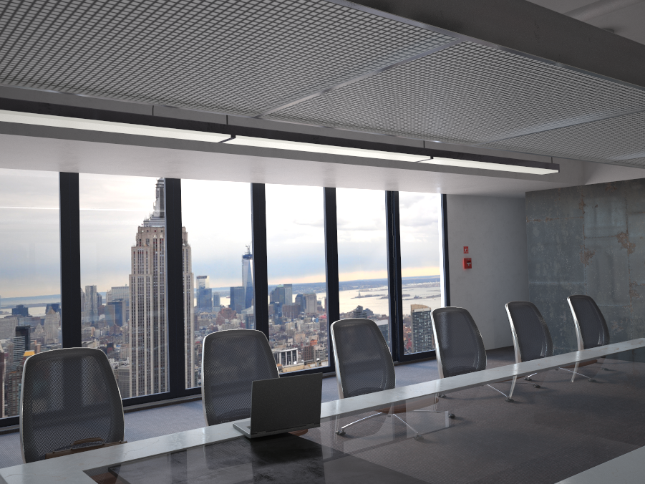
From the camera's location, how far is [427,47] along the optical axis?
2178 millimetres

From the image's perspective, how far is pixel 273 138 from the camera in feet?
15.2

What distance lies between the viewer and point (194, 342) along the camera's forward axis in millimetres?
7464

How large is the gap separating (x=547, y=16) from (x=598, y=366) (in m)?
3.08

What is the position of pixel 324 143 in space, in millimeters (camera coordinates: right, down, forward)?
(17, -764, 4921)

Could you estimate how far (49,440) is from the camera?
3.05 metres

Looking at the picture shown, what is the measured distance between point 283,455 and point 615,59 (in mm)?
2176

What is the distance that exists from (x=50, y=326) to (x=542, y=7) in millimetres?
5795

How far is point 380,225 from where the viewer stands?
9302 mm

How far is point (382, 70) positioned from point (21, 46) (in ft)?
4.11

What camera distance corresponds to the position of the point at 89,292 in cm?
677

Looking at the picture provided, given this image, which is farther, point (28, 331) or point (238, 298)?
point (238, 298)

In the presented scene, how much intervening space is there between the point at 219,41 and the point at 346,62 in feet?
1.64

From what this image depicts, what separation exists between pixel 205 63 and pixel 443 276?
8.10 meters

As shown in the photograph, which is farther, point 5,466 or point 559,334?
point 559,334

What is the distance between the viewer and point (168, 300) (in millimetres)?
7278

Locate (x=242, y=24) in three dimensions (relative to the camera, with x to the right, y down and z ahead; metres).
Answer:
(-0.25, -0.67, 1.95)

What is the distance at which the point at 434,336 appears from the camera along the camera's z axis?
194 inches

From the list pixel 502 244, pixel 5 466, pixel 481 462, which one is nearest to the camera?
pixel 481 462

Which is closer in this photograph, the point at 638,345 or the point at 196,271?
the point at 638,345

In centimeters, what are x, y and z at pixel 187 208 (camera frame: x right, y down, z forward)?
(-159, -39, 748)

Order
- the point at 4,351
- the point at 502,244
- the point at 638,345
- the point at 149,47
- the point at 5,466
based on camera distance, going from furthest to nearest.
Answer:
the point at 502,244, the point at 4,351, the point at 638,345, the point at 5,466, the point at 149,47

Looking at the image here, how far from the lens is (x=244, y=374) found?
380 cm
